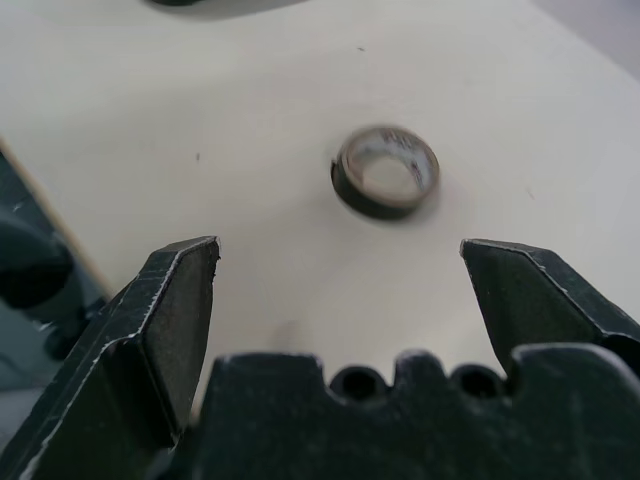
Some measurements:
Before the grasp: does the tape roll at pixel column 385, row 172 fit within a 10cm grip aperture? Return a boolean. True
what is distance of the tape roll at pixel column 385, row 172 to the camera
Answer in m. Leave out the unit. 0.206
